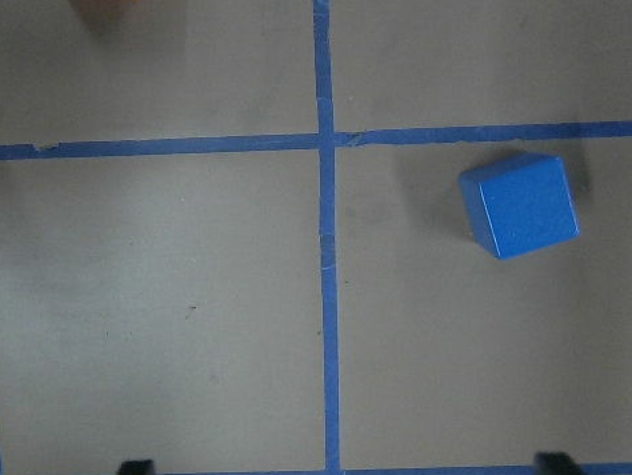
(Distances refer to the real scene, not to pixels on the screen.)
Distance (the point at (x=68, y=276), the point at (x=518, y=131)) = 312 millimetres
3D dist the point at (x=419, y=106) to the point at (x=442, y=440) = 234 millimetres
the point at (x=419, y=106) depth from viewpoint = 399 millimetres
the point at (x=442, y=440) depth from viewpoint = 443 millimetres
depth reading for the point at (x=483, y=323) = 427 millimetres
the point at (x=162, y=134) camera distance = 399 millimetres
